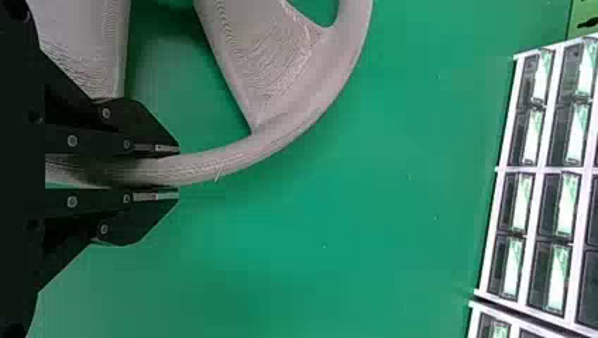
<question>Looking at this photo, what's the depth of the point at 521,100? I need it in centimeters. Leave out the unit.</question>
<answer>39.2</answer>
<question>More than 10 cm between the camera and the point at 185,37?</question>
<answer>yes</answer>
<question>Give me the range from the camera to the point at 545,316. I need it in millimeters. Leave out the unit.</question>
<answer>318</answer>
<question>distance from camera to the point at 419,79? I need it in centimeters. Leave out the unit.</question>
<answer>32.9</answer>
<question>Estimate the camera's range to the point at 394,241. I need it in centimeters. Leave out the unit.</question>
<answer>31.6</answer>
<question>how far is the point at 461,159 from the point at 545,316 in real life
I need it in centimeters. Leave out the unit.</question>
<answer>18.5</answer>
